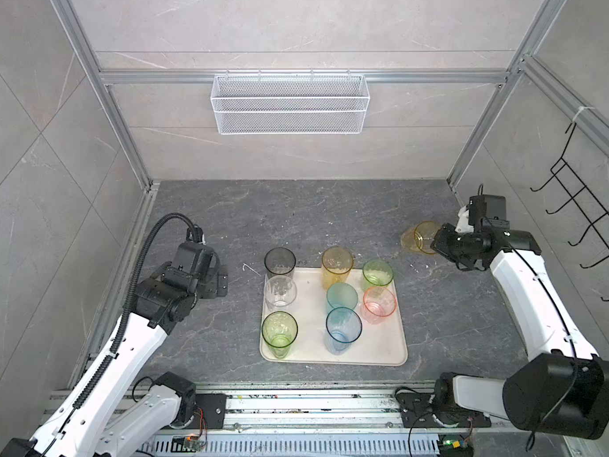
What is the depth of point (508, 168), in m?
0.99
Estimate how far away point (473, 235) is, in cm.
60.3
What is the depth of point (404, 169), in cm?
123.6
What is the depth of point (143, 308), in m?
0.49
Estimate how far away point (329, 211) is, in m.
1.14
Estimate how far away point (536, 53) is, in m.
0.88
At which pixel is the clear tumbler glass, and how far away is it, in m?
(280, 291), 0.869 m
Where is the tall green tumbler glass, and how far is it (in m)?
(279, 333), 0.846 m
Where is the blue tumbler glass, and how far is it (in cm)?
(341, 330), 85.7 cm
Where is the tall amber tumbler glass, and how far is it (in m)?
(337, 260), 0.856 m
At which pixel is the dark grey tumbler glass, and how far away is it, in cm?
(277, 261), 85.8 cm
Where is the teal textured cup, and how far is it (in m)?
(340, 295), 0.878 m
